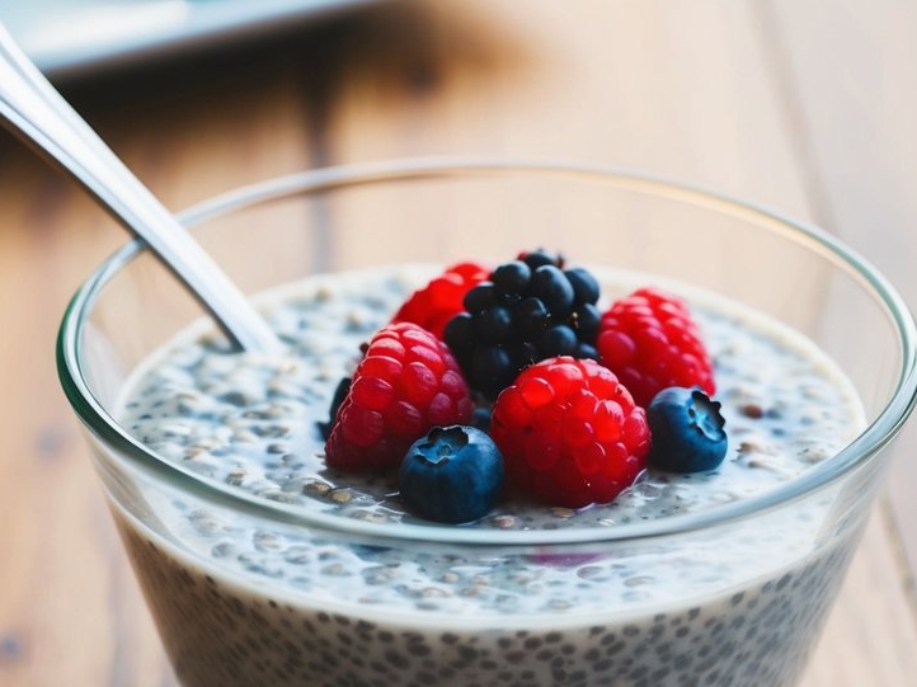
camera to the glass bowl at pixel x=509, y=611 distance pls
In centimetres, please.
32.9 cm
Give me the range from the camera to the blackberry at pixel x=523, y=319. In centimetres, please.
37.4 cm
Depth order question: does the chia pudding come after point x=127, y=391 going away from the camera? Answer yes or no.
no
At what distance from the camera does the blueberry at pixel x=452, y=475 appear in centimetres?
34.5 cm
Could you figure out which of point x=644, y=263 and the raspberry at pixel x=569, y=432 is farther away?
point x=644, y=263
